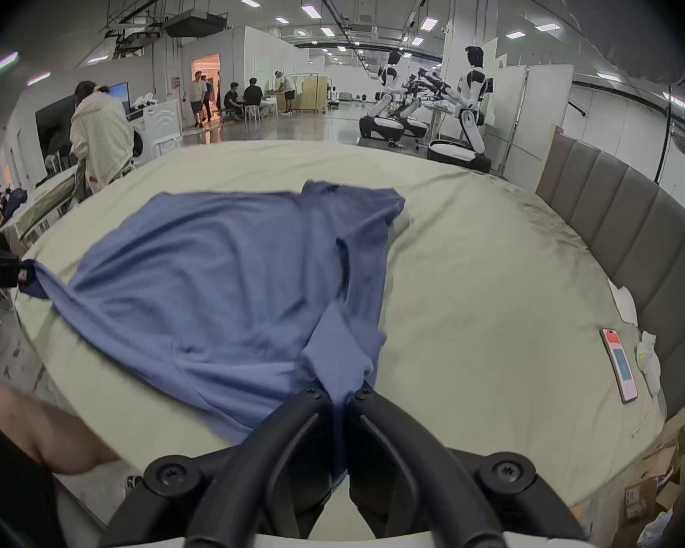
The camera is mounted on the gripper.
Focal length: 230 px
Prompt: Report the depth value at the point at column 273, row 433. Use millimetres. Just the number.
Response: 66

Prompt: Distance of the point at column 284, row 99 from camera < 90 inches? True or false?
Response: false

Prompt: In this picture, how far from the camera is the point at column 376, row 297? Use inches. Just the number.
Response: 10.9

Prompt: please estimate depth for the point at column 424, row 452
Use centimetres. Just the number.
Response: 5.7

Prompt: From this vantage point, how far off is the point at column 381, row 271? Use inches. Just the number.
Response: 12.1

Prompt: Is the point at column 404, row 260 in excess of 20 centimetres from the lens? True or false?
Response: true

